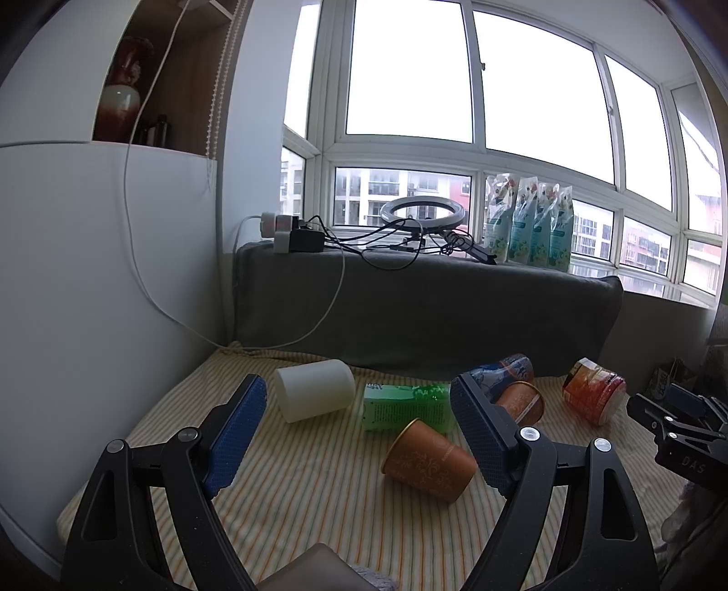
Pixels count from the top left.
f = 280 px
Distance of the point at (523, 390) from the lens in inches? Tell me briefly.
Answer: The point at (523, 390) is at a depth of 12.1 inches.
Based on this photo, what's the distance between the point at (535, 103) and the white cup @ (315, 394) in inches? Tell me briefly.
Answer: The estimated distance from the white cup @ (315, 394) to the point at (535, 103) is 62.5 inches.
